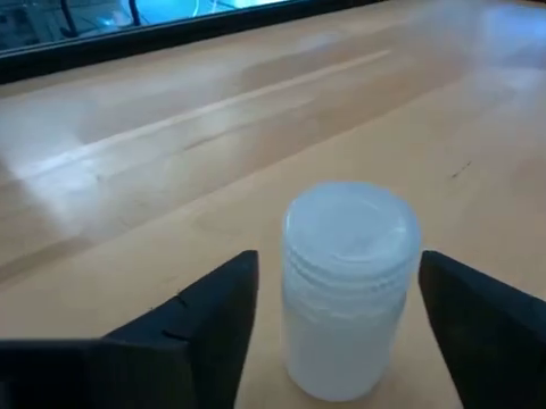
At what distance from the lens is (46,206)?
19.3cm

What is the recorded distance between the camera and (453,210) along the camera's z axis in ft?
0.582

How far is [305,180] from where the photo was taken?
7.96 inches

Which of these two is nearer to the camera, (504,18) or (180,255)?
(180,255)

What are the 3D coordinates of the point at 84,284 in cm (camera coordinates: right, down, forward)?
(-7.5, 3.2, 15.3)

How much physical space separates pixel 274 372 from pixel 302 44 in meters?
0.354

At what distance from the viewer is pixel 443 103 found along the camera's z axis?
27.1 centimetres

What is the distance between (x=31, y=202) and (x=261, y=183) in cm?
11.7

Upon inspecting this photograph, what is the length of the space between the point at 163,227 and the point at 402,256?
125 mm

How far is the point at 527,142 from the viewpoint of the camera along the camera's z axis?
225 millimetres

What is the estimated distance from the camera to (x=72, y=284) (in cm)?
15.3

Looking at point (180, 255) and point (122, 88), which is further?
point (122, 88)

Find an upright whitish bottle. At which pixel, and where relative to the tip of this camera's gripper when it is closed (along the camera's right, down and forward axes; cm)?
(346,289), offset (-0.2, -0.1, -2.7)

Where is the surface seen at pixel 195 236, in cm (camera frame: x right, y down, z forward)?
(-3.5, 1.5, 17.1)

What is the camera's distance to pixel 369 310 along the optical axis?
0.280 ft

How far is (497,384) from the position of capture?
2.54 inches

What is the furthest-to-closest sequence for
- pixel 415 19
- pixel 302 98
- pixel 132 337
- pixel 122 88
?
1. pixel 415 19
2. pixel 122 88
3. pixel 302 98
4. pixel 132 337

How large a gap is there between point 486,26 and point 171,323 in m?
0.527
